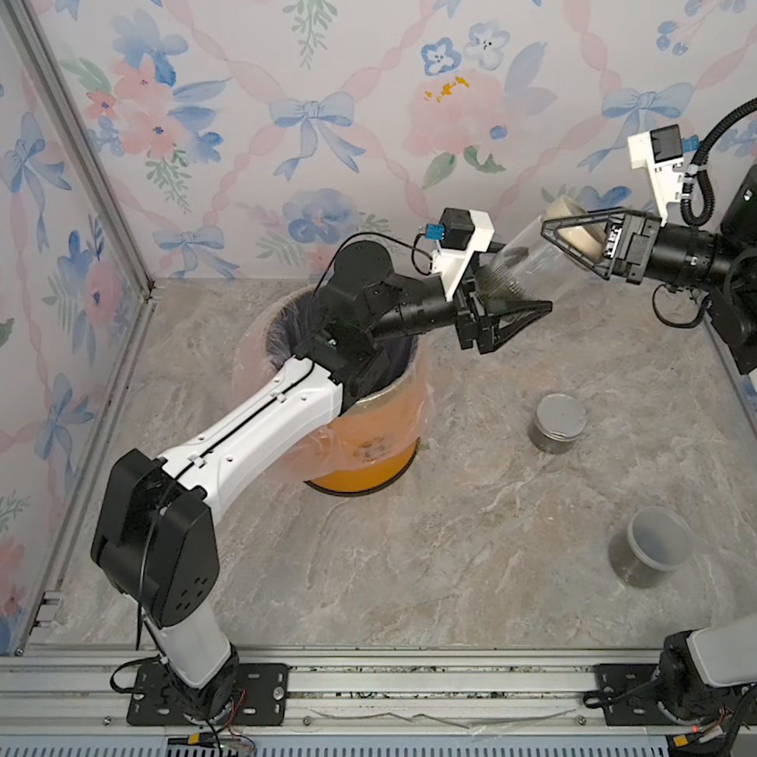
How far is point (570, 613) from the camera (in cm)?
82.6
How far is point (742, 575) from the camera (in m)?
0.858
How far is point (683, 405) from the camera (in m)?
1.049
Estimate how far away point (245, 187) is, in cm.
109.0
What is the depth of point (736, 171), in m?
1.048
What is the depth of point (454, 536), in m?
0.892
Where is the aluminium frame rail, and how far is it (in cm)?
(333, 720), 74.4 cm
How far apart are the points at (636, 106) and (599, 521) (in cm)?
68.5
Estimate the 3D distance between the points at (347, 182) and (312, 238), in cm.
15.4
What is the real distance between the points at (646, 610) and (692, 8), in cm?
88.3
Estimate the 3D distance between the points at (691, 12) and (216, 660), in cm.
107.9
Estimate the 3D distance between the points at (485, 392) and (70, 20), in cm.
88.7
